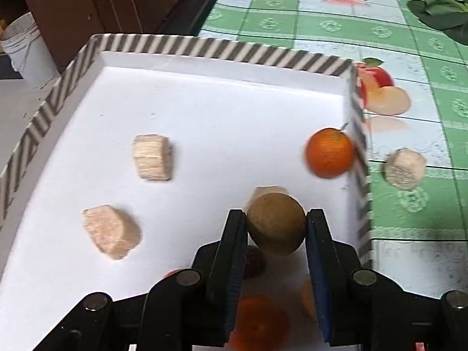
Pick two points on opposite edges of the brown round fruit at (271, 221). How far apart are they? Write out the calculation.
Real span ≈ 2.2 cm
Edge pixels: (247, 223), (305, 219)
Apparent span = √((305 - 247)² + (223 - 219)²) = 58 px
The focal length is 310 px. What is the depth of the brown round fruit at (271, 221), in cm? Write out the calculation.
Distance from the camera = focal length · real span / apparent span = 310 · 2.2 / 58 = 11.8 cm
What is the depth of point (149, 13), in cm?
131.5
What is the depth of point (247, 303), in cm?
13.2
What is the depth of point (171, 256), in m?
0.161
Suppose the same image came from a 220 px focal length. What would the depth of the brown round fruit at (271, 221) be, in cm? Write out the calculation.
Distance from the camera = focal length · real span / apparent span = 220 · 2.2 / 58 = 8.3 cm
